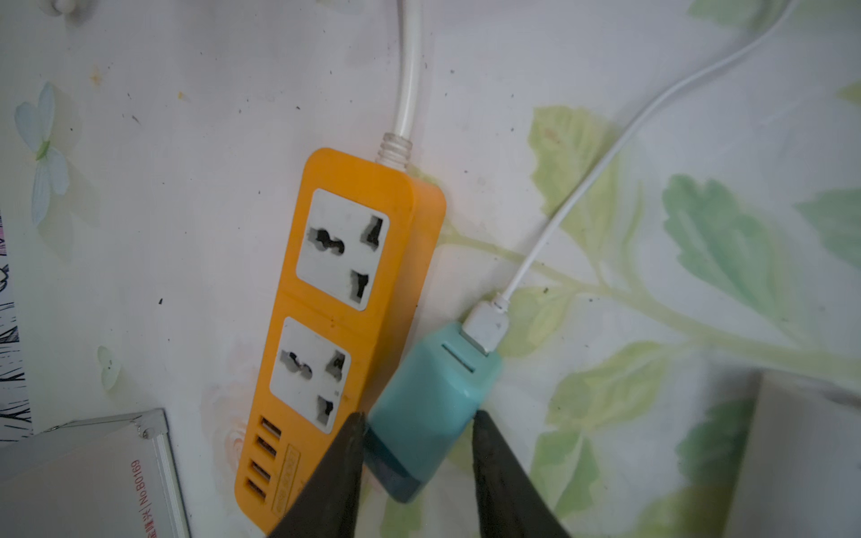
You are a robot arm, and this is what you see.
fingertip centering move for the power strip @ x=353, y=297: Left by 2.5 cm; up by 2.6 cm.
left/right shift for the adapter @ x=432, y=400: Right by 0.3 cm.
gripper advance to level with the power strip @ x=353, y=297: 3.2 cm.
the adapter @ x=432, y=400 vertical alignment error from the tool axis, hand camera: Up by 1.1 cm.
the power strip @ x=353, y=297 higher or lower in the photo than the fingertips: Higher.
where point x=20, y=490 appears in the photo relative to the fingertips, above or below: Below.
